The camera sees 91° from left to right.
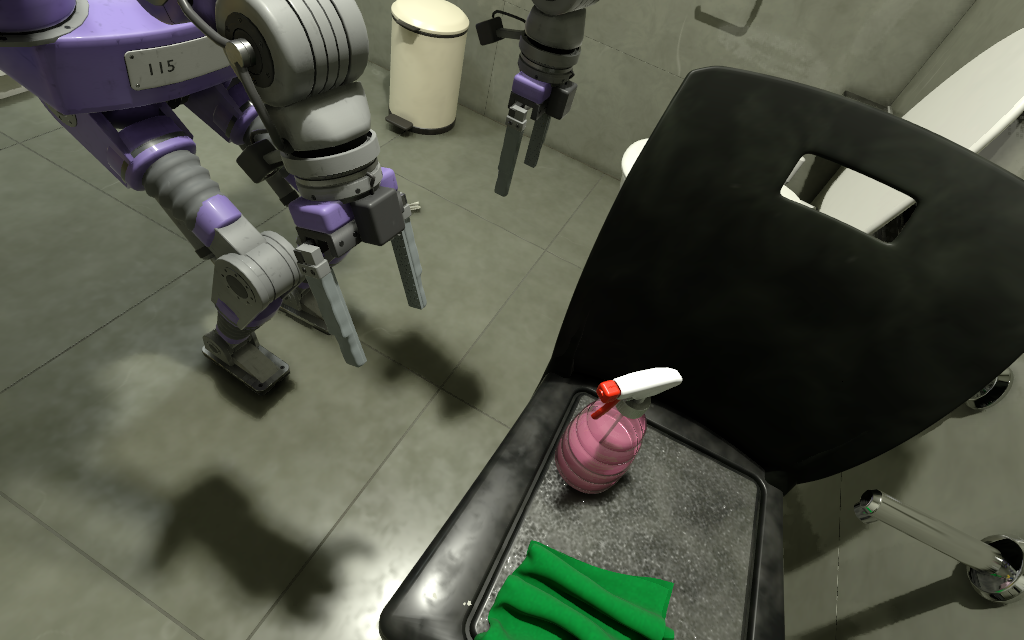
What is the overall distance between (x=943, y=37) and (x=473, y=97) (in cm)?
143.0

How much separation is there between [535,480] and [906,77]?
1.514 meters

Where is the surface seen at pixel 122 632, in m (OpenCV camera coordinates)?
(-0.602, 0.483, 0.781)

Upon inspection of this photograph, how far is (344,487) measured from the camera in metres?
0.988

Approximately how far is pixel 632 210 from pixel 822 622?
0.568 meters

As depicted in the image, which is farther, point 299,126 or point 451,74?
point 451,74

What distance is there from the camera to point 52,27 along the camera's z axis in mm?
552

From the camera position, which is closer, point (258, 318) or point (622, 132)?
point (258, 318)

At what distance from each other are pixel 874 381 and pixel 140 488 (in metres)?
1.144

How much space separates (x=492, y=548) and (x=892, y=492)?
19.85 inches

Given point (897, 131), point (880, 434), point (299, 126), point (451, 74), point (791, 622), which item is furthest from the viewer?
point (451, 74)

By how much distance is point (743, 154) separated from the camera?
49.0 centimetres

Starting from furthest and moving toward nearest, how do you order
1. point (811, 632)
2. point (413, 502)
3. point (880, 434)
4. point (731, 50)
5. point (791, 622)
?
point (731, 50), point (413, 502), point (791, 622), point (811, 632), point (880, 434)

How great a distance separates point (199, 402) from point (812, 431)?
108.8cm

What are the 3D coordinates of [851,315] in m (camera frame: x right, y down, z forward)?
(0.352, -0.005, 0.523)

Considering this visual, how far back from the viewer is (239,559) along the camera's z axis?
0.875 m

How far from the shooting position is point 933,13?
49.19 inches

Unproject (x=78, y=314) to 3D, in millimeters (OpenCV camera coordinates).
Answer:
(-944, -12, 1100)

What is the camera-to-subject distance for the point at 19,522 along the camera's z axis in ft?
2.761

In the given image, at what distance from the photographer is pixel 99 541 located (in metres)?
0.848

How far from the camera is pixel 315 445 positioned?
3.374ft

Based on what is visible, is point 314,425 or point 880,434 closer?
point 880,434

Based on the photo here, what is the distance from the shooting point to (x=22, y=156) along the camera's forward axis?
1353mm
